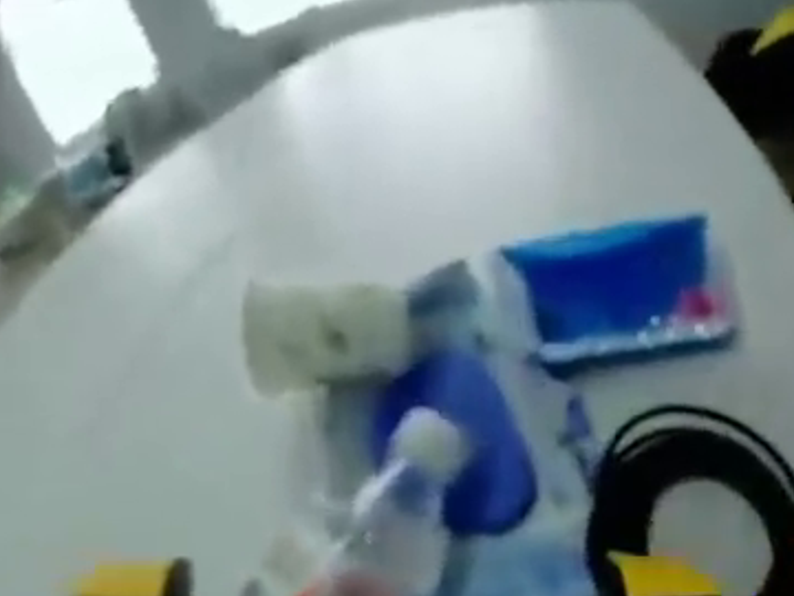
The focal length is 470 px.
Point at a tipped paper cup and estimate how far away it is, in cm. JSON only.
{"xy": [320, 332], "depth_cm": 23.2}
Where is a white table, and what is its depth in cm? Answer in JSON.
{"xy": [104, 402], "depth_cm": 37.0}
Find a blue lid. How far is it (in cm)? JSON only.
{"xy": [462, 442], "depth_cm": 20.3}
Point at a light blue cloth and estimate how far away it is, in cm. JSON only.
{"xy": [519, 590], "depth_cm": 17.1}
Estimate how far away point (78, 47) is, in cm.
239.0
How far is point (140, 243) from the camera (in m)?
0.614
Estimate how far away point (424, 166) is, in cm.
47.1
